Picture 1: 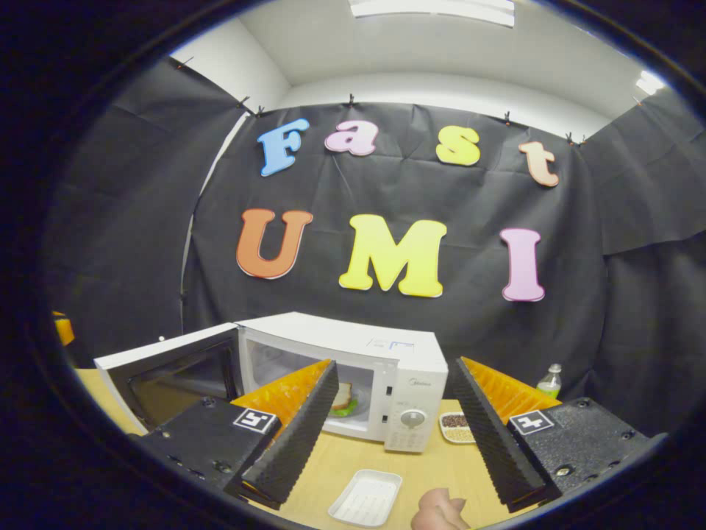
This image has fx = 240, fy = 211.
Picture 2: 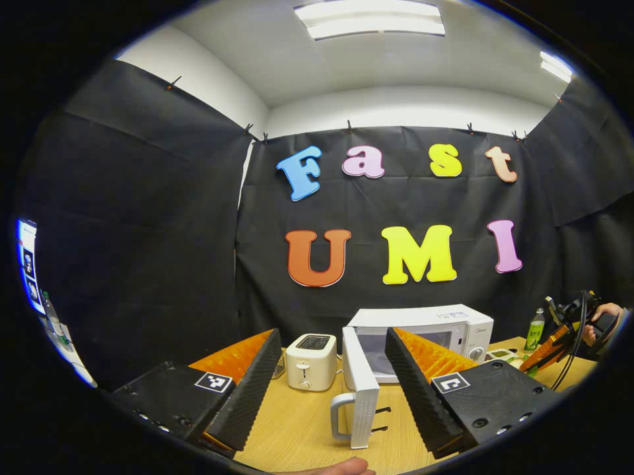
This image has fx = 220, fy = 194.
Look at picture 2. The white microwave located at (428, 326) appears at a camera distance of 417 mm.
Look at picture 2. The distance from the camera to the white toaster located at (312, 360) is 431 mm.
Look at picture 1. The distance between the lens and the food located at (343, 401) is 436 mm.
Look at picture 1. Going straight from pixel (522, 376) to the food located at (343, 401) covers 660 mm.
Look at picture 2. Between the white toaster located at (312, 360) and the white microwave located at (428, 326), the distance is 300 mm.
